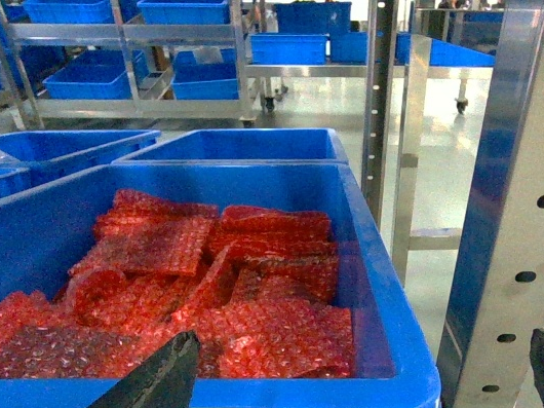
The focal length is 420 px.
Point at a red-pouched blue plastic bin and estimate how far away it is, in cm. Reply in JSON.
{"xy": [271, 146], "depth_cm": 102.1}
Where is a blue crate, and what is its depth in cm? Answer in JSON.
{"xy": [49, 148], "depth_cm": 100.8}
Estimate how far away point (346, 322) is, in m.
0.340
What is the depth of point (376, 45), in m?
0.769
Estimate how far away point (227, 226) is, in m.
0.496
